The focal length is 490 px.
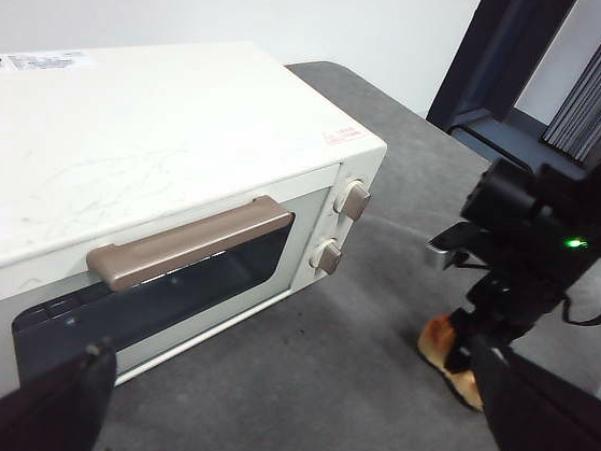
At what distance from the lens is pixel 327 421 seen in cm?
44.6

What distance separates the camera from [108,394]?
0.12m

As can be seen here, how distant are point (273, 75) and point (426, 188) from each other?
0.43 meters

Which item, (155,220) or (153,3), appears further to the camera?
(153,3)

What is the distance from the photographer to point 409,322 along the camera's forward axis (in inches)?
22.69

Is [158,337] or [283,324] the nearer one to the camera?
[158,337]

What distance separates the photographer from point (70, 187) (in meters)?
0.28

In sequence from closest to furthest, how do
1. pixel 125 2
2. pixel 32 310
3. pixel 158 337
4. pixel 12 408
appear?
pixel 12 408, pixel 32 310, pixel 158 337, pixel 125 2

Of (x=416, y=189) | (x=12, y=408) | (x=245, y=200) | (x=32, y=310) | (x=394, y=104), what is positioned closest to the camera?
(x=12, y=408)

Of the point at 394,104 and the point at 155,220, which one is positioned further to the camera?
the point at 394,104

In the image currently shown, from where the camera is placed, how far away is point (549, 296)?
407 millimetres

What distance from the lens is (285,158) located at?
1.227 feet

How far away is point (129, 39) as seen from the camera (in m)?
0.75

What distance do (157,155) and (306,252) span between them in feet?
0.63

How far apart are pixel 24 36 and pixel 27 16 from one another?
0.03 meters

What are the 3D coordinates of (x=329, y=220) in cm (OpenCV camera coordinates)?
(2.8, -0.5, 46.4)

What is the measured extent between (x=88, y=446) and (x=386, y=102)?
103.4 centimetres

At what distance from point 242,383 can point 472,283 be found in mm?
367

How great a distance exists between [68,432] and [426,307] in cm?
54.9

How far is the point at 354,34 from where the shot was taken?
1.18 m

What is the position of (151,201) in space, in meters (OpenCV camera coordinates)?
(-0.090, -0.014, 0.295)

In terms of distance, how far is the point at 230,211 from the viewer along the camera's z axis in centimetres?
32.9

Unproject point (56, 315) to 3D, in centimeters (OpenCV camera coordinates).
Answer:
(-14.6, 5.4, 29.1)
